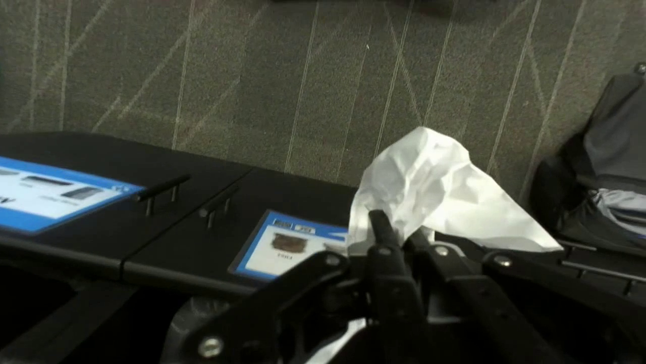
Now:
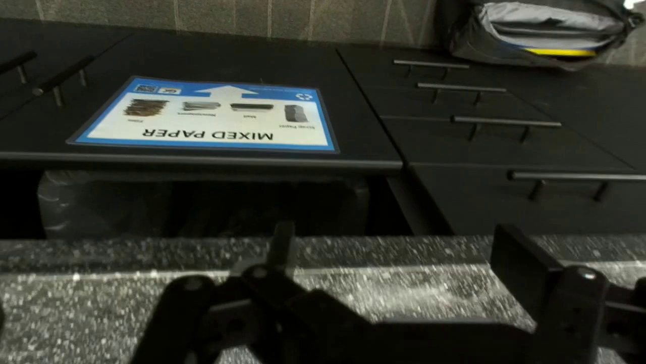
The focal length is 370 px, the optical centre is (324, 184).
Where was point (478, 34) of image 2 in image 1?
[592, 217]
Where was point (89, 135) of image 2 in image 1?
[246, 266]
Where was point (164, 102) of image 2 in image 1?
[305, 240]
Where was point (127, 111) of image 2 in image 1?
[273, 245]
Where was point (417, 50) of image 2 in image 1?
hidden
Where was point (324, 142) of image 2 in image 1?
hidden
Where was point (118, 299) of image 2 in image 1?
out of view
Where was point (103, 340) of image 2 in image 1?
out of view
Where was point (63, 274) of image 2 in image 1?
out of view
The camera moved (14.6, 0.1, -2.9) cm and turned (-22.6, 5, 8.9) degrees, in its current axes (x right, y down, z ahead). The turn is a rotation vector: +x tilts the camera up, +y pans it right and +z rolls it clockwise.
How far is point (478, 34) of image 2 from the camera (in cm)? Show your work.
Same point in image 1: (592, 217)
Lens distortion: small
Corrected for the turn = (592, 217) rotated by (22.6, -5, -8.9) degrees = (551, 29)
Shift in x = 551 - 478 = 73 px
Pixels from centre = 551 - 324 = 227 px
Depth = (focal length * move right - pixels from centre * move ahead) / shift = (370 * 14.6 - 227 * (-2.9)) / 73 = (5402 - (-658.3)) / 73 = 6060.3 / 73 = 83.0 cm
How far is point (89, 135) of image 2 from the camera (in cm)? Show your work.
Same point in image 1: (246, 266)
Lens distortion: small
Corrected for the turn = (246, 266) rotated by (22.6, -5, -8.9) degrees = (215, 133)
Shift in x = 215 - 89 = 126 px
Pixels from centre = 215 - 324 = -109 px
Depth = (focal length * move right - pixels from centre * move ahead) / shift = (370 * 14.6 - (-109) * (-2.9)) / 126 = (5402 - 316.1) / 126 = 5085.9 / 126 = 40.4 cm
